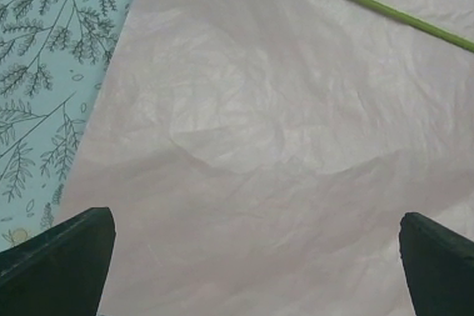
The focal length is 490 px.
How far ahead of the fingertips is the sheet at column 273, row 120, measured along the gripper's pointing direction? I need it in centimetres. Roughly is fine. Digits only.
16
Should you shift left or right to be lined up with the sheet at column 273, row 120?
right
